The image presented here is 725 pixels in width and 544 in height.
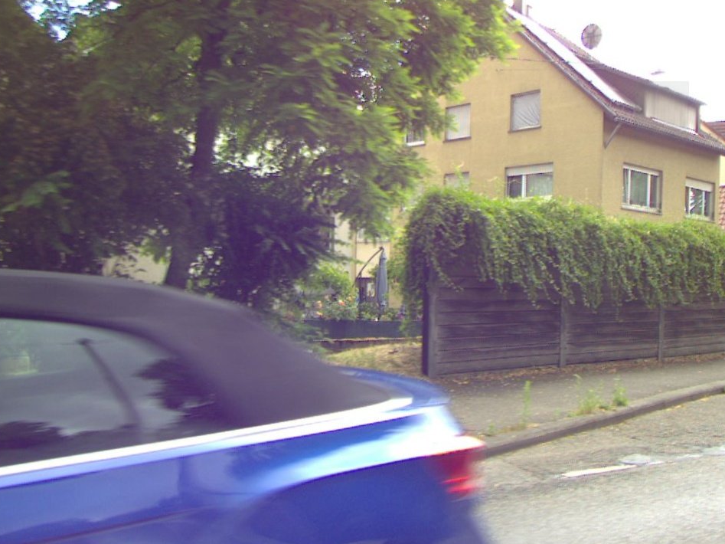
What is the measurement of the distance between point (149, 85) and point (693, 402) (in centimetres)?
766

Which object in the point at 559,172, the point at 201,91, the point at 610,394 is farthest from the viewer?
the point at 559,172

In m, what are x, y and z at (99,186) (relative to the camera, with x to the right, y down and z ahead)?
(-2.17, -0.68, 6.09)

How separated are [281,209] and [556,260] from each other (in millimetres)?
4714

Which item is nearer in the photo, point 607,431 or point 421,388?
point 421,388

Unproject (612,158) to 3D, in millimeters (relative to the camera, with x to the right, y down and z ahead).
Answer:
(8391, -3673, 26124)

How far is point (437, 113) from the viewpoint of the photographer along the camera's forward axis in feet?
29.6

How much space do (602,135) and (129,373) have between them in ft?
83.1

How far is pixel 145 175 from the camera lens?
6.75m

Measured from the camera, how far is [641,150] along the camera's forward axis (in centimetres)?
2760

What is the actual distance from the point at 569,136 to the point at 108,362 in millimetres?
25777

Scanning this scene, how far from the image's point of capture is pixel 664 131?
2816 centimetres

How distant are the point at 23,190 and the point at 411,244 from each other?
6450 millimetres

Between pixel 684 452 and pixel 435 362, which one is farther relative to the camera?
pixel 684 452

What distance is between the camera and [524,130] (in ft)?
89.6

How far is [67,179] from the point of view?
6.15m

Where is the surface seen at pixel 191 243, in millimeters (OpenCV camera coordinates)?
(-1831, -293, 7942)

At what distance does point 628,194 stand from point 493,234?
18380 mm

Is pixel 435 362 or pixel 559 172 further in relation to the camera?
pixel 559 172

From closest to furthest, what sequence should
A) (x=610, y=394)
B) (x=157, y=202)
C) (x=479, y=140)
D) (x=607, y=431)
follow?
(x=157, y=202) < (x=607, y=431) < (x=610, y=394) < (x=479, y=140)

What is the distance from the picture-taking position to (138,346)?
2079 millimetres

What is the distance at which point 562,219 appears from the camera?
40.0ft

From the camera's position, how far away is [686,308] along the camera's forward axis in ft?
50.4
